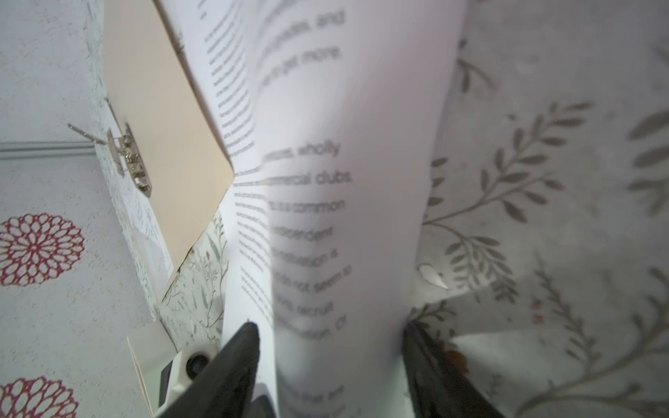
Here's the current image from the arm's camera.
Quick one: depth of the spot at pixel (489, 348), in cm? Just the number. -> 7.7
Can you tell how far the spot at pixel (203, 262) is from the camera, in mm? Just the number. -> 248
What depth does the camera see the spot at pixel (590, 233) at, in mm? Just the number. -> 56
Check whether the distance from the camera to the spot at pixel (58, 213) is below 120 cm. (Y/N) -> Y
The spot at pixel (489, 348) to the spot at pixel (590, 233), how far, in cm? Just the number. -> 4.5
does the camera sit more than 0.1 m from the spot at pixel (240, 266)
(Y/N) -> Y
